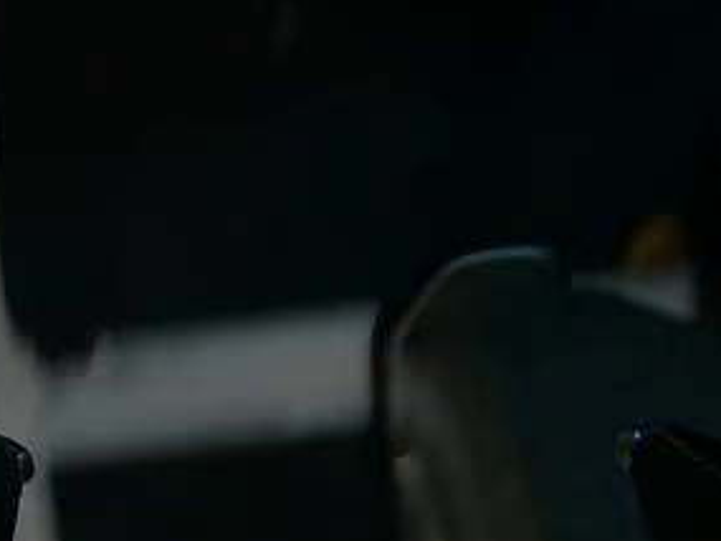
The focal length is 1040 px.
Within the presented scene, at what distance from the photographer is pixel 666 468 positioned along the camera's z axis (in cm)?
10.4

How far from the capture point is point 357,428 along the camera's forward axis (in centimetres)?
51.3

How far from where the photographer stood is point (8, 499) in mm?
100

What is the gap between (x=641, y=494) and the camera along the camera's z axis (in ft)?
0.355

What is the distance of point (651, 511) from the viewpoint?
0.106 metres

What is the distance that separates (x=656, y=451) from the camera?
107 millimetres

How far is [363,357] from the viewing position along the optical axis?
0.509 meters
